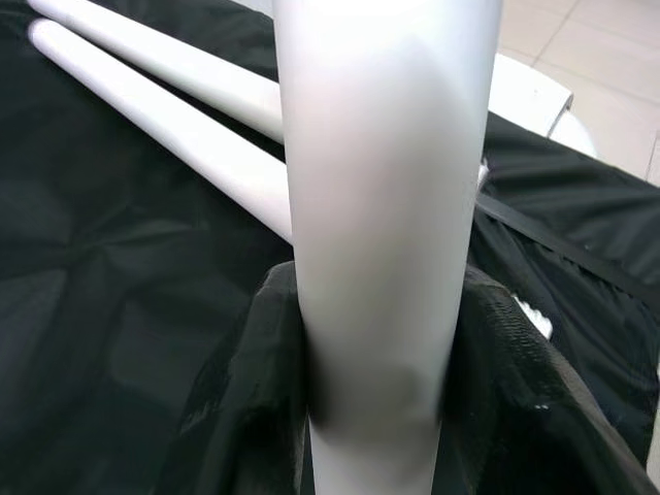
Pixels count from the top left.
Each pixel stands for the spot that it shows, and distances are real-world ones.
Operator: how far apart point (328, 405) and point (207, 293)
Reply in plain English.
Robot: Estimated: 13.7 centimeters.
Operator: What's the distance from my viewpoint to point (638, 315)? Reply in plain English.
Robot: Its depth is about 22.6 centimeters.
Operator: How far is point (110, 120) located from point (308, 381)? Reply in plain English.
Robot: roughly 24.4 centimeters
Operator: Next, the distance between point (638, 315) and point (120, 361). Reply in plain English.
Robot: Best guess: 26.0 centimeters.
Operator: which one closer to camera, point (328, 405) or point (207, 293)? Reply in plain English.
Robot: Point (328, 405) sits closer.
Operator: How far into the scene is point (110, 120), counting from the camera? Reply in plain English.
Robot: The camera is 25.3 centimeters from point (110, 120).
